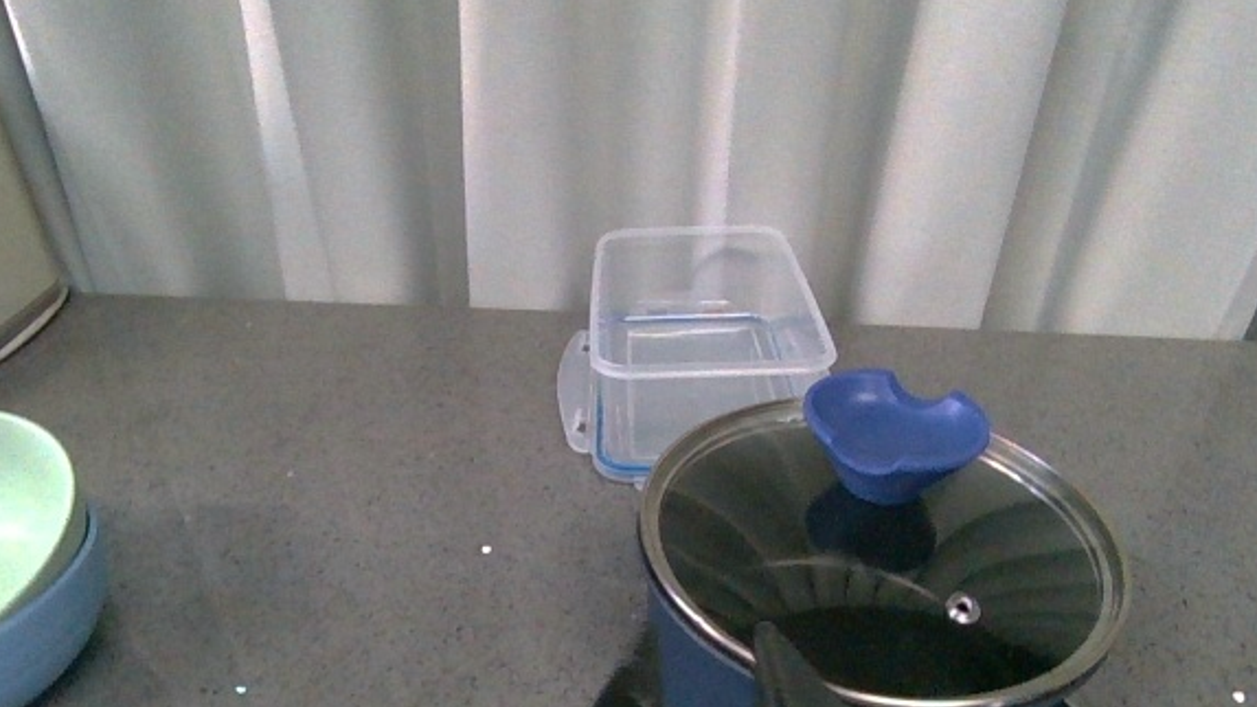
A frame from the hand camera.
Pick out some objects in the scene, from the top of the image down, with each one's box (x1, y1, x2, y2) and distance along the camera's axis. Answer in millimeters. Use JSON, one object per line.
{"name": "clear plastic container", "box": [557, 226, 836, 483], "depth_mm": 659}
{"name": "blue bowl", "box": [803, 369, 992, 505], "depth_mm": 294}

